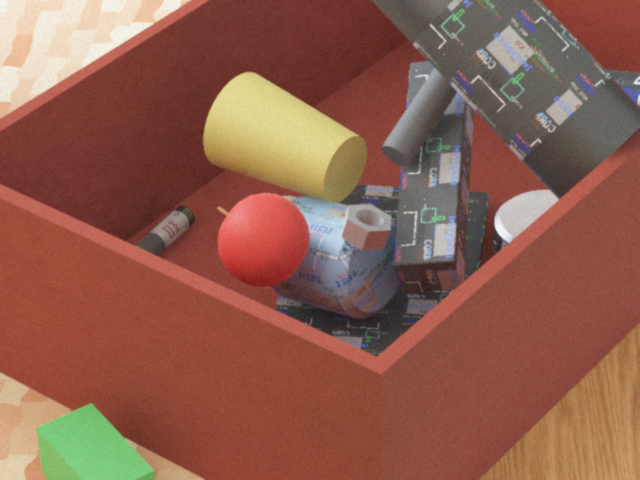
**Question:** From where this photo was taken, how far away is the nut at (366,227)?
1: 2.68 m
2: 0.82 m
3: 1.48 m
**Answer:** 3: 1.48 m

**Question:** From the viewpoint of this shot, is the battery at (167,231) under 3 m away?
1: No
2: Yes
**Answer:** 2: Yes

**Question:** Estimate the camera's range to the spot at (218,389).
1: 1.39 m
2: 3.05 m
3: 6.67 m
4: 14.61 m
**Answer:** 1: 1.39 m

**Question:** From where this photo was taken, how far away is the cup at (282,140)?
1: 1.54 m
2: 0.75 m
**Answer:** 1: 1.54 m

**Question:** Estimate, in the real 3D scene, the distance from the box at (435,199) to the spot at (218,389).
1: 0.50 m
2: 0.25 m
**Answer:** 2: 0.25 m

